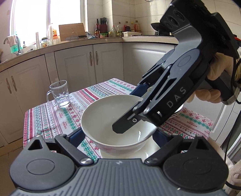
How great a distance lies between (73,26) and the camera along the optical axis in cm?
114.0

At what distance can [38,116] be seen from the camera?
38.3cm

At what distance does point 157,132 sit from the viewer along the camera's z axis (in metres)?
0.120

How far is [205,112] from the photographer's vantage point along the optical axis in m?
0.713

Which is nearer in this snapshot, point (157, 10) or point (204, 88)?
point (204, 88)

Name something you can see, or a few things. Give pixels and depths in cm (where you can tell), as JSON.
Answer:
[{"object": "clear glass mug", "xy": [60, 94]}, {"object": "white bowl", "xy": [105, 117], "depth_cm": 18.8}, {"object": "patterned tablecloth", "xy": [45, 117], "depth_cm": 38.0}]

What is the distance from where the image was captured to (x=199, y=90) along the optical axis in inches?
4.34

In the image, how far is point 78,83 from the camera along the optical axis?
1.045 m

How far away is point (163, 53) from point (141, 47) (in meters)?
0.260

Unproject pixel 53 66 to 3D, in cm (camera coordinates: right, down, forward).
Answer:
(-57.1, -30.3, 82.3)

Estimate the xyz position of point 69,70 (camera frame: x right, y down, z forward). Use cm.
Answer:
(-46.2, -28.4, 93.3)

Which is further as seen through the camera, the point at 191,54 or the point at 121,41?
the point at 121,41

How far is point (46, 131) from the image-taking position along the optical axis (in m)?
0.314

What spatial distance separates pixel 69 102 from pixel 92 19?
1.415 metres

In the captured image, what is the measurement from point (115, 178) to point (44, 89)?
1.048 m

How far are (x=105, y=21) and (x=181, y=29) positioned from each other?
160.9 cm

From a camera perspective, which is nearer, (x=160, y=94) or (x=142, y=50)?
(x=160, y=94)

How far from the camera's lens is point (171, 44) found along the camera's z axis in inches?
29.06
